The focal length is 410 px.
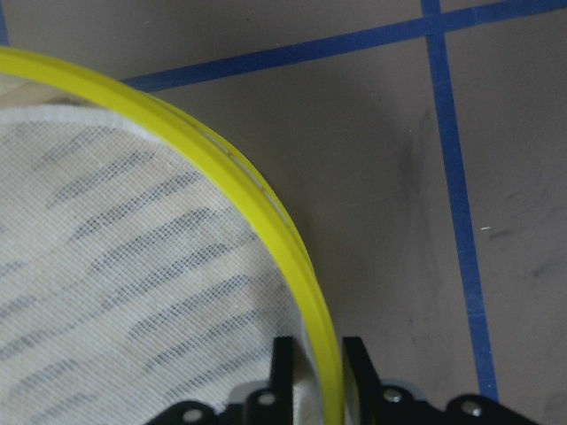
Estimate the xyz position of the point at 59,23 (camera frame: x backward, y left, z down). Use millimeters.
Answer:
(-229, 129, -105)

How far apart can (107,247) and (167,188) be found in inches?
1.28

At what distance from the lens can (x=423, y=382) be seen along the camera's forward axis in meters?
0.23

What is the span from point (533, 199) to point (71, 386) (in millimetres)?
237

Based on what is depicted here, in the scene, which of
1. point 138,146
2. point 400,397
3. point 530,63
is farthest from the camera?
point 530,63

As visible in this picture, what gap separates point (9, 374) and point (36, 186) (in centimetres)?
7.6

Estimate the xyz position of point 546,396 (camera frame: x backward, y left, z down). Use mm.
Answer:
(-227, -144, 104)

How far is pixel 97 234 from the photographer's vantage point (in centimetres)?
15.0

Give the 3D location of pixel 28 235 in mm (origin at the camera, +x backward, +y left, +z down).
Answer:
(-150, 96, 9)

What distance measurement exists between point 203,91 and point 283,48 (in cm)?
5.0

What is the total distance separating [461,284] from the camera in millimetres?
226

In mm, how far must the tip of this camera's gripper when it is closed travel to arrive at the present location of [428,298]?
95

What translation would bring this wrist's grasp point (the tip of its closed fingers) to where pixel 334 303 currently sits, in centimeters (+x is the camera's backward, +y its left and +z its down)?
(-7.1, -1.5, -0.7)

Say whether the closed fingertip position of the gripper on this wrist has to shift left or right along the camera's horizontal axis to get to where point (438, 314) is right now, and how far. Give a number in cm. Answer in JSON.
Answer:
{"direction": "right", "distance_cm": 7.2}

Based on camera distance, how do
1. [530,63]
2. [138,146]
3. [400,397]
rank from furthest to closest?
[530,63]
[138,146]
[400,397]

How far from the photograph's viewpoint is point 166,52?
0.743 ft

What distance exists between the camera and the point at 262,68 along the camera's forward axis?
22.4cm

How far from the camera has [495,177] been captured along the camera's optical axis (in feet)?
0.73

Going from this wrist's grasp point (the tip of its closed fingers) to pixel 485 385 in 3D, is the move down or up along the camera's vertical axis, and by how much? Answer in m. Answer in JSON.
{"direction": "down", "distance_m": 0.038}

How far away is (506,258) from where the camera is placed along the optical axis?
0.733ft

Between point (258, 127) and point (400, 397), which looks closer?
point (400, 397)

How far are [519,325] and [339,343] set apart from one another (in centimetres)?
9.9

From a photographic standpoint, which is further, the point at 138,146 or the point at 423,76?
the point at 423,76

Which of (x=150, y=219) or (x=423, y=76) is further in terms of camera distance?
(x=423, y=76)

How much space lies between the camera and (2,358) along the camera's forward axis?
158 millimetres

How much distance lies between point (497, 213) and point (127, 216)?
0.19m

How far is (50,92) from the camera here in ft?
0.44
